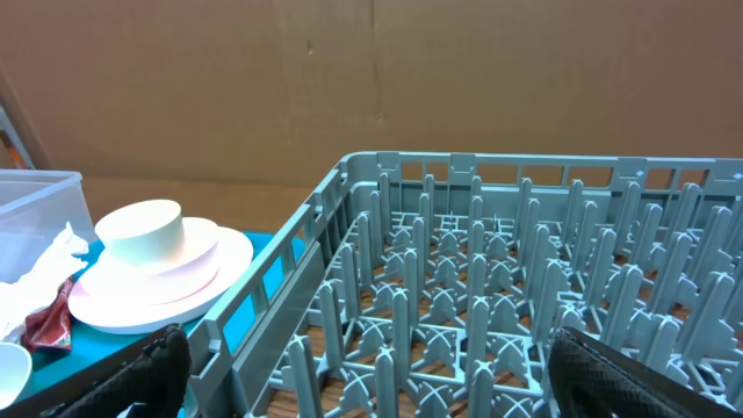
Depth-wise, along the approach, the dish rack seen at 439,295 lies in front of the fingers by 18.5 cm.
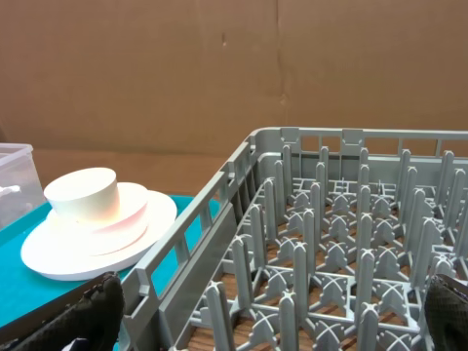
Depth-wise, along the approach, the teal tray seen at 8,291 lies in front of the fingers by 19.0 cm.
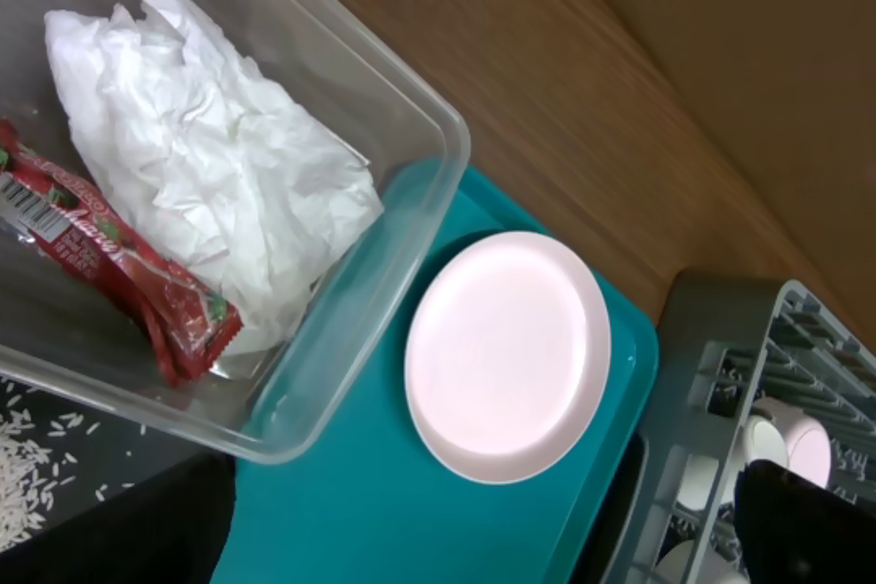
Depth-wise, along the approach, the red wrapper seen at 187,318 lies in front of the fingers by 15.3 cm.
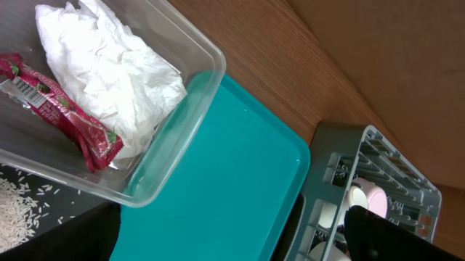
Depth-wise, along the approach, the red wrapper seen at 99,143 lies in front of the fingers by 15.2 cm.
